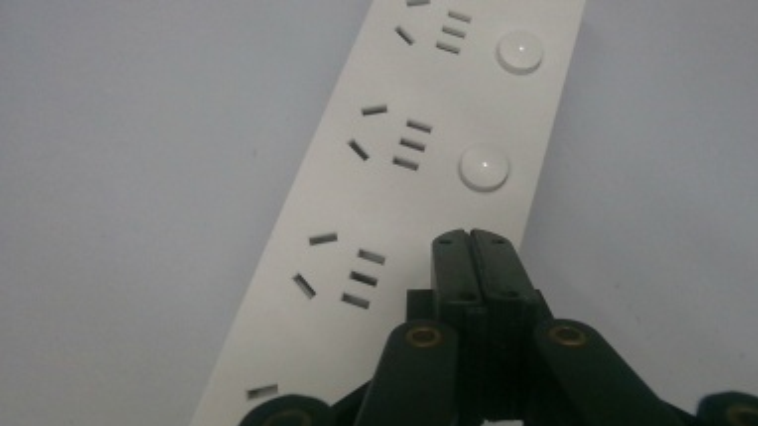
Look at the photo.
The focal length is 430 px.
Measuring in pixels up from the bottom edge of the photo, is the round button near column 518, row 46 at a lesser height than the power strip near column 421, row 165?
No.

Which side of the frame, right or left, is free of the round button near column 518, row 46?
Left.

